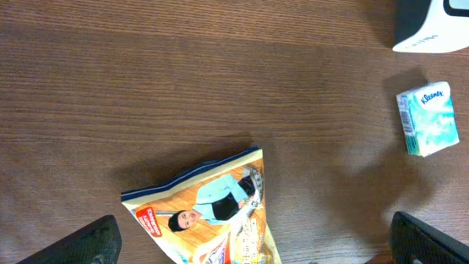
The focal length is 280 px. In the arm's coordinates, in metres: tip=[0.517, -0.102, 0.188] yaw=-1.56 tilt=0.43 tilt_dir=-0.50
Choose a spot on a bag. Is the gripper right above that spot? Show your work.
Bag: at (199, 212)
Going straight down, the gripper lands at: (214, 148)
Error right in the picture ≈ -0.017 m
Error up in the picture ≈ -0.052 m
Picture right, in the arm's axes = (cos(yaw), sin(yaw)) = (cos(-1.56), sin(-1.56)) = (0.011, -1.000)
Picture up, in the arm's axes = (-sin(yaw), cos(yaw)) = (1.000, 0.011)
Move = error right × picture right + error up × picture up = -0.017 × (0.011, -1.000) + (-0.052) × (1.000, 0.011) = (-0.052, 0.016) m
New position = tip + move = (0.517, -0.102) + (-0.052, 0.016) = (0.465, -0.086) m
Length of the move = √((-0.052)² + 0.016²) = 0.054 m
Lined up (within 0.02 m)? 0.054 ≥ 0.02, so no
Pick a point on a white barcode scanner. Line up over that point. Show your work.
White barcode scanner: at (454, 9)
Going straight down, the gripper lands at: (214, 148)
Error right in the picture ≈ 0.212 m
Error up in the picture ≈ 0.135 m
Picture right, in the arm's axes = (cos(yaw), sin(yaw)) = (cos(-1.56), sin(-1.56)) = (0.011, -1.000)
Picture up, in the arm's axes = (-sin(yaw), cos(yaw)) = (1.000, 0.011)
Move = error right × picture right + error up × picture up = 0.212 × (0.011, -1.000) + 0.135 × (1.000, 0.011) = (0.137, -0.211) m
New position = tip + move = (0.517, -0.102) + (0.137, -0.211) = (0.654, -0.313) m
Length of the move = √(0.137² + (-0.211)²) = 0.252 m
Lined up before the move (within 0.02 m)? 0.252 ≥ 0.02, so no
